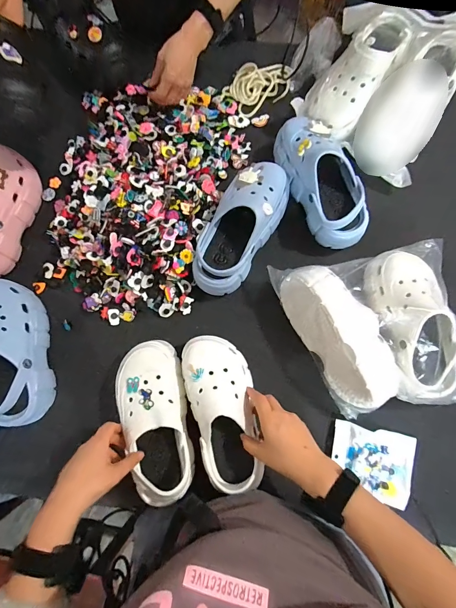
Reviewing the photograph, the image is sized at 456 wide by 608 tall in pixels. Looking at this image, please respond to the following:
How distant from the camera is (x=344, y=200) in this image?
576 mm

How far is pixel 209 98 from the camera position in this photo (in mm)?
675

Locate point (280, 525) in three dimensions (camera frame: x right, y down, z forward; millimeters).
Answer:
(63, 265, 371)

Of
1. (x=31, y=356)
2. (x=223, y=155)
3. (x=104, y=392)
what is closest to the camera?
(x=31, y=356)

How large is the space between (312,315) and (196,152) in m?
0.400

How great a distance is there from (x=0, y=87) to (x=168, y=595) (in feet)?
2.295

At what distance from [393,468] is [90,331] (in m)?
0.595

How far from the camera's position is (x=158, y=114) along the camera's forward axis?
664mm

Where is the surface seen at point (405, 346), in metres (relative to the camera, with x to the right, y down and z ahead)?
(0.283, 0.068, 0.495)

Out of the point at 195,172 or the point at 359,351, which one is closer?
the point at 359,351

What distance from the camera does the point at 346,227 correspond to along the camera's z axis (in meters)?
0.555

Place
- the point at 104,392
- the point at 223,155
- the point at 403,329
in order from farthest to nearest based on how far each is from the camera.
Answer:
the point at 223,155
the point at 104,392
the point at 403,329

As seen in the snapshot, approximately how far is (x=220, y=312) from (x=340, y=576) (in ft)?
1.304

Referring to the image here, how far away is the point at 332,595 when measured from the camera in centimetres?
28.0

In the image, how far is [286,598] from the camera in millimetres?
271

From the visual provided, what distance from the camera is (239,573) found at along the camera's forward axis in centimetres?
28.2

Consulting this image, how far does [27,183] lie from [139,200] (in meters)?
0.241

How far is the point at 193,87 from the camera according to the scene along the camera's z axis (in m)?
0.676

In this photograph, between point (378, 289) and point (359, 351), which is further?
point (378, 289)

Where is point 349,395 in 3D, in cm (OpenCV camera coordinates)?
(20.0, 15.0, 50.9)

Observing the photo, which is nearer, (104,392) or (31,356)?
(31,356)

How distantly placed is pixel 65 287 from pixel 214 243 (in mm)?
305

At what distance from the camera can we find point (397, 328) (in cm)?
47.4
